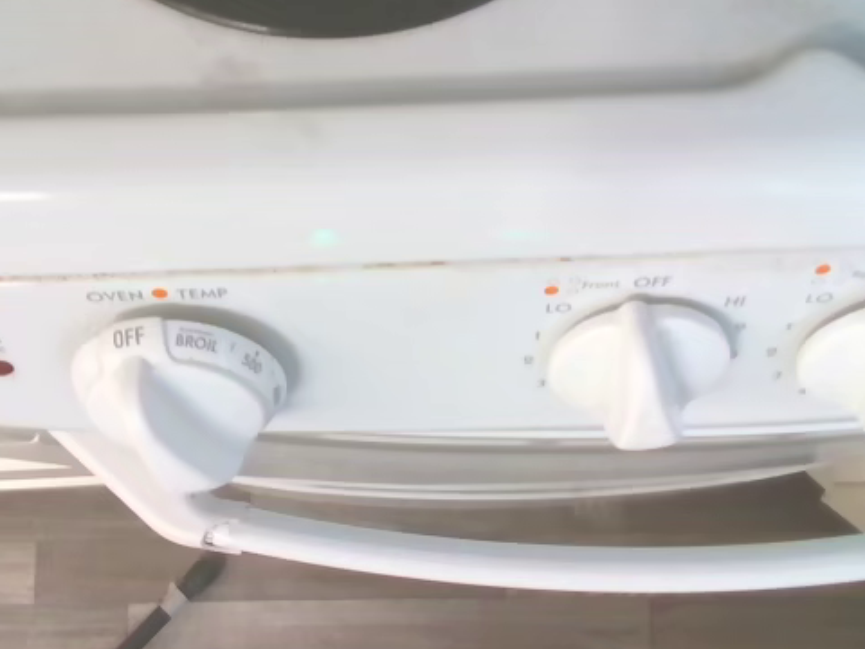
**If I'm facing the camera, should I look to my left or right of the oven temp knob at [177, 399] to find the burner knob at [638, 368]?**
left

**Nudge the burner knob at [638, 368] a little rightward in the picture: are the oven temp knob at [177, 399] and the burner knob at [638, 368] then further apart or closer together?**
further apart

